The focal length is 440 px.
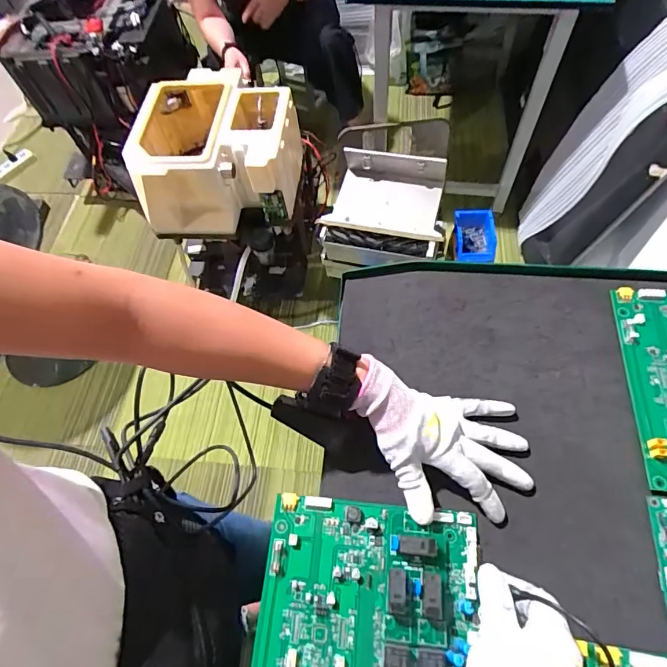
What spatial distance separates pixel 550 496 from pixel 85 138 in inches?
72.02

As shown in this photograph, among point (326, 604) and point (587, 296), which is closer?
point (326, 604)

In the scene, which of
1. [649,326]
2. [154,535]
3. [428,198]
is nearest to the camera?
[154,535]

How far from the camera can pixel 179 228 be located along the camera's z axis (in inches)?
47.34

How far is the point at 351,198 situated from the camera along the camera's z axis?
3.951 feet

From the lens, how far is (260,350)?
0.334m

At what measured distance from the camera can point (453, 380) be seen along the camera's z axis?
1.474ft

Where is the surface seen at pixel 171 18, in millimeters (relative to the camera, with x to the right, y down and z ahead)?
(-622, -1212, 1703)

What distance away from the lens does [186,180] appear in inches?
42.61

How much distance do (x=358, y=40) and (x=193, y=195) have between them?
142.0 centimetres

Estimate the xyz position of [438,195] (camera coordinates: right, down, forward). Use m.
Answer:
(0.282, -0.372, 1.197)

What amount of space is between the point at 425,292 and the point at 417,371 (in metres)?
0.091

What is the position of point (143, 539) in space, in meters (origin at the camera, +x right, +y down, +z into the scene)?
(-0.163, 0.177, 0.381)

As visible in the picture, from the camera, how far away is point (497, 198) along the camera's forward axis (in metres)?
1.559

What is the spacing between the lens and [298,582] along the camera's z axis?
14.31 inches

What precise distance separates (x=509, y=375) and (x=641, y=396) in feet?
0.387

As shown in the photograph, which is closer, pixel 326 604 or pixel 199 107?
pixel 326 604

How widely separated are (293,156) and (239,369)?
101.4 cm

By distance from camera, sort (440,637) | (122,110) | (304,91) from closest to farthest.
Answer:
(440,637), (122,110), (304,91)

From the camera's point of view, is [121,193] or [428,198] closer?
[428,198]

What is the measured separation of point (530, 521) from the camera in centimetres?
38.8

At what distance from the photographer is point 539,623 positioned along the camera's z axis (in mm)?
295

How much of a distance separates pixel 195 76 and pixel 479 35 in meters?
1.481
